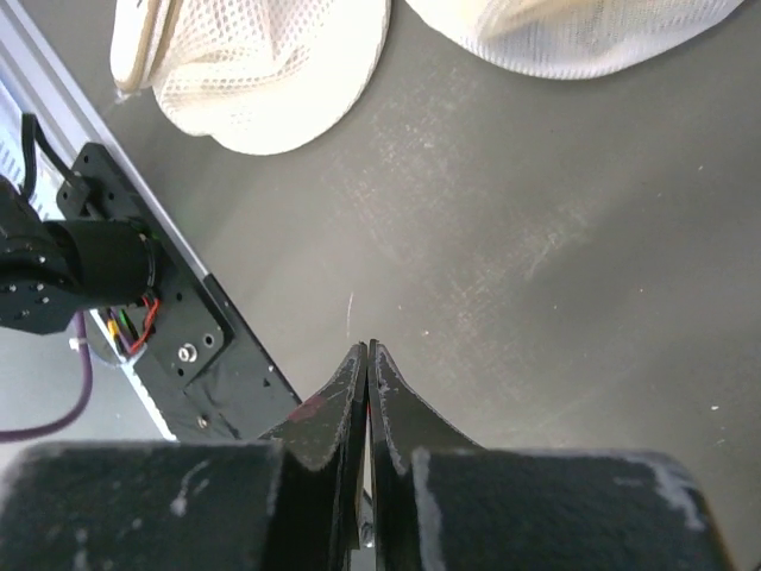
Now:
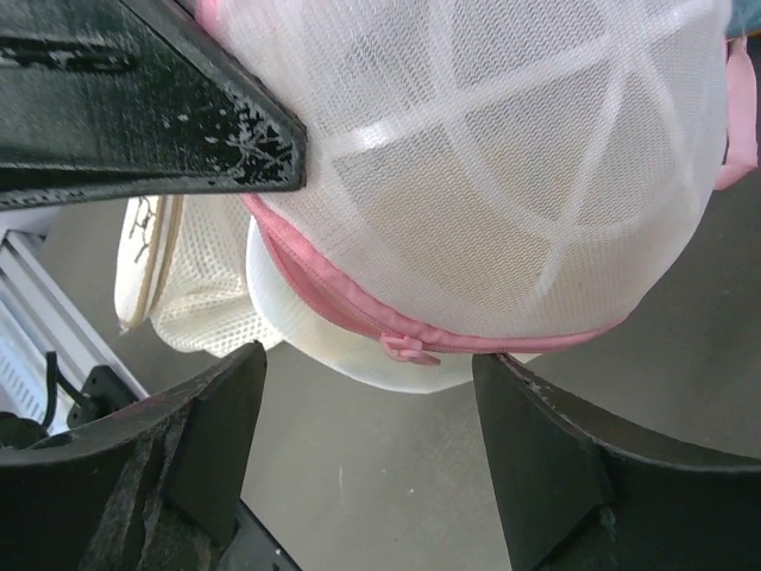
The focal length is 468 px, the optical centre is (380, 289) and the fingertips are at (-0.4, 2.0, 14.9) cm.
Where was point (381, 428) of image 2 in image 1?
[406, 261]
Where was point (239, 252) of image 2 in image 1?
[278, 6]
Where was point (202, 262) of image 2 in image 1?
[223, 12]
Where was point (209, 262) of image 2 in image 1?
[233, 14]
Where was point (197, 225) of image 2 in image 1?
out of view
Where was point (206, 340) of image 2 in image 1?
[216, 124]
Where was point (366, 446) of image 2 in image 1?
[385, 278]
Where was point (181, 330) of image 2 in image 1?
[188, 106]
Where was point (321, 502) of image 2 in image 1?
[323, 327]
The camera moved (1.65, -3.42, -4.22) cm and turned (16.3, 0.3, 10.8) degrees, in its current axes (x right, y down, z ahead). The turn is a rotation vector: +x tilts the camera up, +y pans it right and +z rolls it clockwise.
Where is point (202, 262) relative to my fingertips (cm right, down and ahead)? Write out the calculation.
In image 1: (223, 12)
Lens distortion: small
With the camera's turn undone = (223, 12) rotated by (-16.3, -0.3, -10.8) degrees = (204, 198)
Disparity in y = 198 - 262 = -64 px
Pixels from centre = 198 - 289 = -91 px
Depth = (focal length * move down - pixels from centre * move ahead) / disparity = (468 * (-3.42) - (-91) * (-4.22)) / (-64) = (-1600.56 - 384.02) / (-64) = -1984.58 / (-64) = 31.0 cm
Right of the camera = (x - centre x) * depth / focal length = (202 - 380) * 31.0 / 468 = -11.8 cm
Down from the camera = (y - centre y) * depth / focal length = (262 - 289) * 31.0 / 468 = -1.8 cm
From the fingertips = (right, down, depth) - fingertips = (-11.8, -1.8, 31.0) - (-0.4, 2.0, 14.9) = (-11.4, -3.8, 16.1) cm
Between the fingers? no
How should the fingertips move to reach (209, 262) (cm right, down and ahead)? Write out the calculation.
In image 1: (233, 14)
Lens distortion: small
With the camera's turn undone = (233, 14) rotated by (-16.3, -0.3, -10.8) degrees = (213, 198)
Disparity in y = 198 - 262 = -64 px
Pixels from centre = 198 - 289 = -91 px
Depth = (focal length * move down - pixels from centre * move ahead) / disparity = (468 * (-3.42) - (-91) * (-4.22)) / (-64) = (-1600.56 - 384.02) / (-64) = -1984.58 / (-64) = 31.0 cm
Right of the camera = (x - centre x) * depth / focal length = (209 - 380) * 31.0 / 468 = -11.3 cm
Down from the camera = (y - centre y) * depth / focal length = (262 - 289) * 31.0 / 468 = -1.8 cm
From the fingertips = (right, down, depth) - fingertips = (-11.3, -1.8, 31.0) - (-0.4, 2.0, 14.9) = (-10.9, -3.8, 16.1) cm
Between the fingers? no
